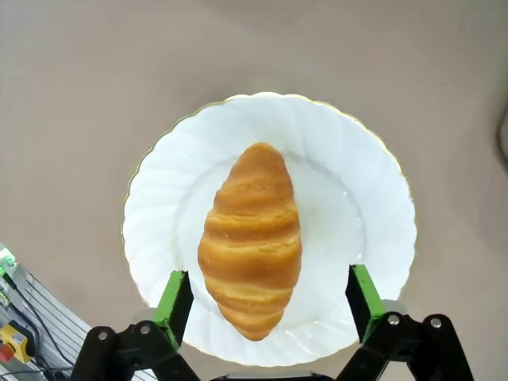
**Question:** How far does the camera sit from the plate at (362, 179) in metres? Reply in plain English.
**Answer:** 0.185 meters from the camera.

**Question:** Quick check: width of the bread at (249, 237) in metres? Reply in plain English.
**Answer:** 0.064 meters, roughly.

